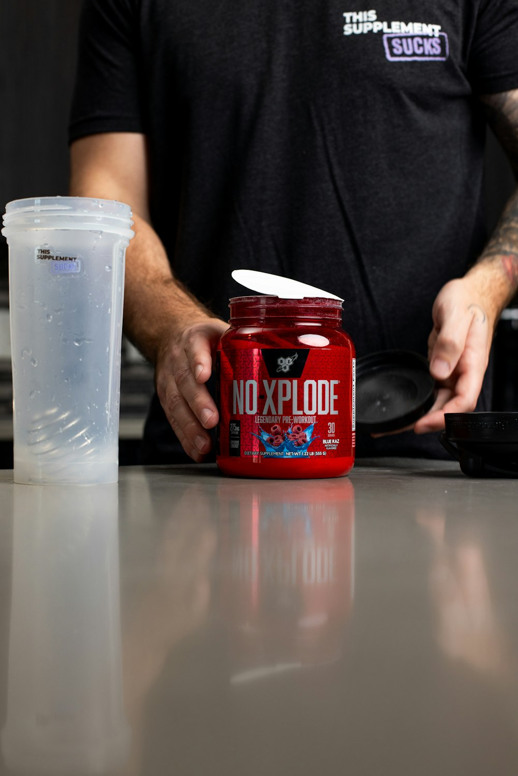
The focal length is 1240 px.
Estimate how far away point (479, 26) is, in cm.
133.7
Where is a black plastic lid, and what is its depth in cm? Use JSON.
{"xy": [392, 390], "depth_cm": 114.2}
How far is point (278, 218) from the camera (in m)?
1.346
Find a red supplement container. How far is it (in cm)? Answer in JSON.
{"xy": [286, 390], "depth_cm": 94.3}
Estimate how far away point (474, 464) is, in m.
0.984
